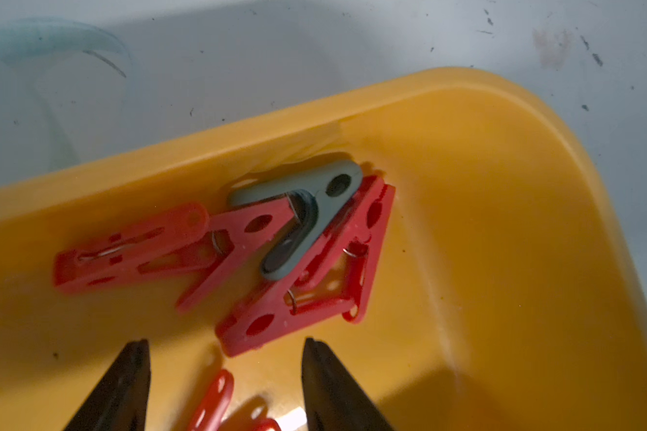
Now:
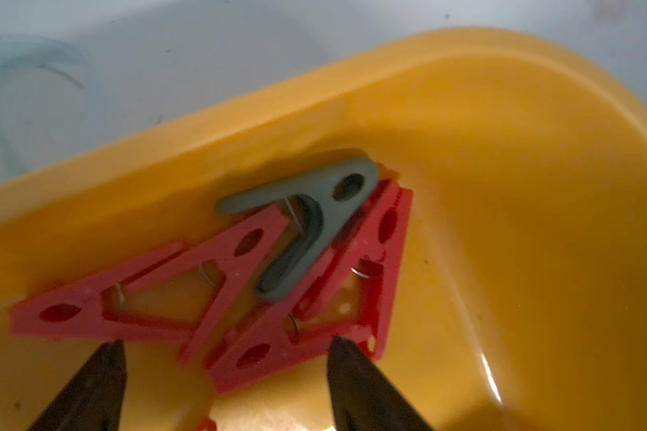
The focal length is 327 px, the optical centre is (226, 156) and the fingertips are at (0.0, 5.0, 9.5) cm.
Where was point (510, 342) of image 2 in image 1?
[464, 318]
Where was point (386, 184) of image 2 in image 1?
[374, 179]
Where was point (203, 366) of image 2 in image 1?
[218, 331]
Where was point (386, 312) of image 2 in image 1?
[367, 286]
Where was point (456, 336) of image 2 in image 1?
[422, 311]
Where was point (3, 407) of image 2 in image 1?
[44, 355]
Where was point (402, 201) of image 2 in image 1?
[386, 195]
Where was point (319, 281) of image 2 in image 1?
[319, 261]
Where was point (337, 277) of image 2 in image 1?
[334, 257]
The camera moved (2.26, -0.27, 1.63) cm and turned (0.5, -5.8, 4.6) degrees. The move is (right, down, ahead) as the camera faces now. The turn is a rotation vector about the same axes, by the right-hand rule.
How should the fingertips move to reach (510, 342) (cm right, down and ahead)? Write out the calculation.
In image 1: (464, 318)
Lens distortion: small
Corrected for the turn = (464, 318) rotated by (-0.5, 5.8, -4.6) degrees = (534, 313)
Parallax in y = 313 - 342 = -29 px
Pixels from centre = 313 - 156 = 157 px
Depth = (focal length * move down - pixels from centre * move ahead) / parallax = (327 * (-0.27) - 157 * 1.63) / (-29) = (-88.29 - 255.91) / (-29) = -344.2 / (-29) = 11.9 cm
Right of the camera: about 10.4 cm
Down from the camera: about 6.3 cm
From the fingertips = (right, down, depth) - fingertips = (10.4, 6.3, 11.9) - (0.0, 5.0, 9.5) = (10.4, 1.3, 2.4) cm
Is that point where the fingertips would close? no
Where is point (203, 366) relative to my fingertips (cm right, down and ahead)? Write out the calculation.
In image 1: (218, 331)
Lens distortion: small
Corrected for the turn = (218, 331) rotated by (-0.5, 5.8, -4.6) degrees = (266, 334)
Parallax in x = 266 - 203 = 63 px
Pixels from centre = 266 - 226 = 40 px
Depth = (focal length * move right - pixels from centre * move ahead) / parallax = (327 * 2.26 - 40 * 1.63) / 63 = (739.02 - 65.2) / 63 = 673.82 / 63 = 10.7 cm
Right of the camera: about -0.7 cm
Down from the camera: about 6.4 cm
From the fingertips = (right, down, depth) - fingertips = (-0.7, 6.4, 10.7) - (0.0, 5.0, 9.5) = (-0.7, 1.4, 1.2) cm
Is that point where the fingertips would close? maybe
